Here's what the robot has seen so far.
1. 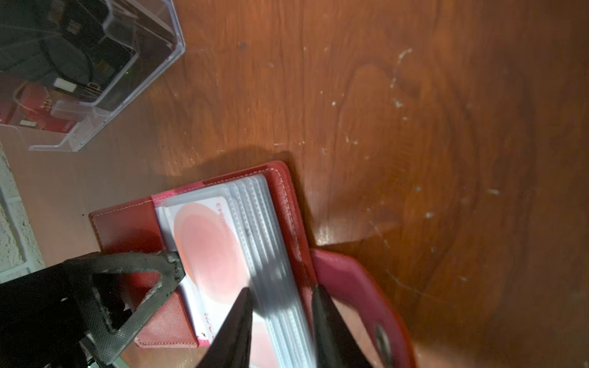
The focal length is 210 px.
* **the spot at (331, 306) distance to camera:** 8 cm
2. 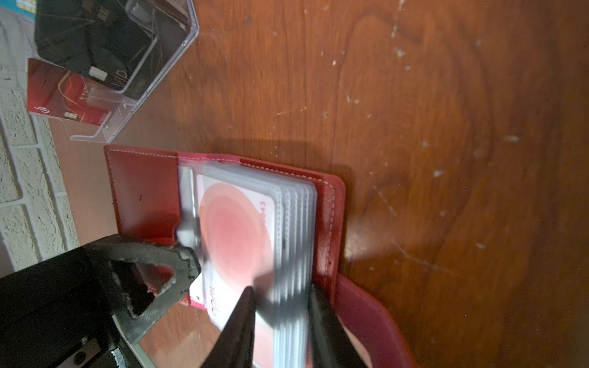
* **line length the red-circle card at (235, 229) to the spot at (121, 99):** 15 cm
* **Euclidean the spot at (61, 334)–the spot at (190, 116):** 14 cm
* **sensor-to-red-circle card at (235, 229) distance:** 9 cm
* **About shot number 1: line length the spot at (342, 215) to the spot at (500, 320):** 6 cm
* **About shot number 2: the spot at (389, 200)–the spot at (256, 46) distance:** 8 cm
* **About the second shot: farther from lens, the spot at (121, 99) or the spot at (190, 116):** the spot at (121, 99)
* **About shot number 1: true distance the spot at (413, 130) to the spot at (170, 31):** 12 cm
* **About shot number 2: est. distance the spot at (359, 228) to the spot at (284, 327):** 5 cm
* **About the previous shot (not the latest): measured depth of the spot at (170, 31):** 10 cm
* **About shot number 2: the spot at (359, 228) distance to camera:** 8 cm
